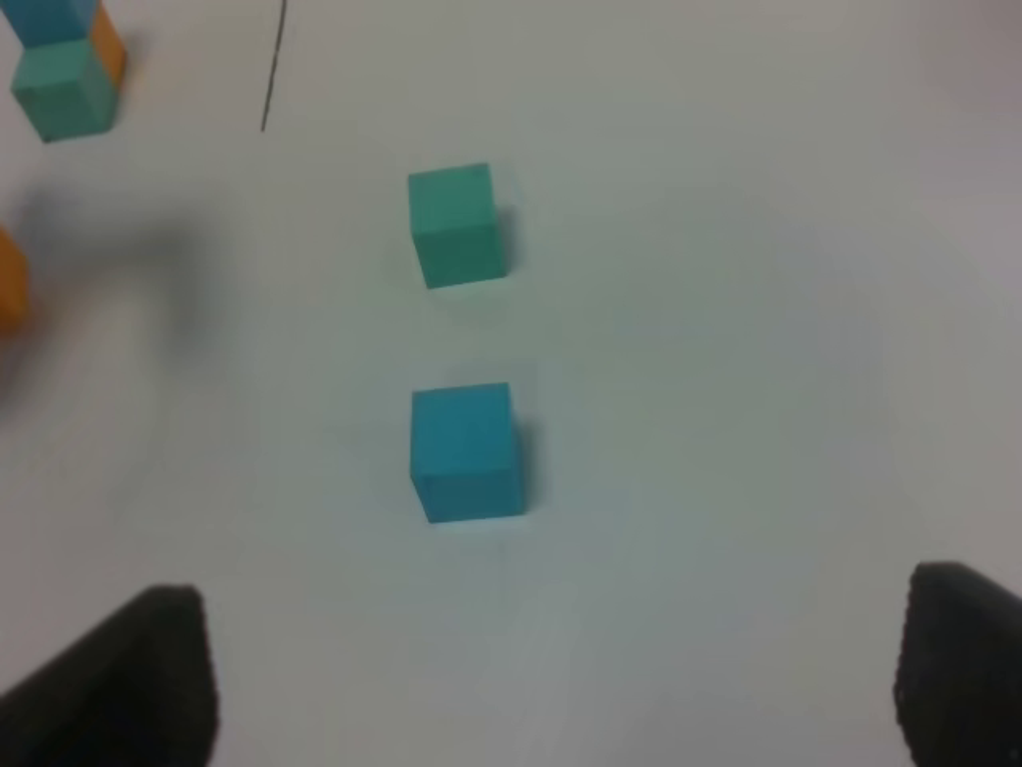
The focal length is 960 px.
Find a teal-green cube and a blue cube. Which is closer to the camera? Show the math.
Teal-green cube: pixel (455, 227), depth ~ 45.4 cm
Blue cube: pixel (467, 454), depth ~ 36.9 cm
Compare the depths: 36.9 < 45.4
Closer: blue cube
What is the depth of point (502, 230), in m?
0.509
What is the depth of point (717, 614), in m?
0.363
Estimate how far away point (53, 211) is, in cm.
54.7
